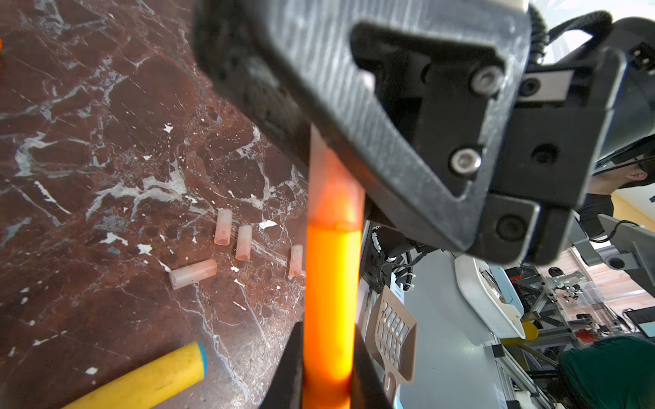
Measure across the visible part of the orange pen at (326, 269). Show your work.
True size ≈ 1.5 cm
Opposite edges: (306, 269), (359, 271)
Size in the image = √((359 − 306)² + (271 − 269)²) = 53 px
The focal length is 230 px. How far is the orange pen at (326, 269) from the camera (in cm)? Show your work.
Depth = focal length × true size / size in the image = 230 × 1.5 / 53 = 6.5 cm
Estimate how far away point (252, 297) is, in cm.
24.6
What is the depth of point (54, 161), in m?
0.19
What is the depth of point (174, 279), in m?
0.20
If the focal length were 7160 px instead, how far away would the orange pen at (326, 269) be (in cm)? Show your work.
Depth = focal length × true size / size in the image = 7160 × 1.5 / 53 = 202.6 cm
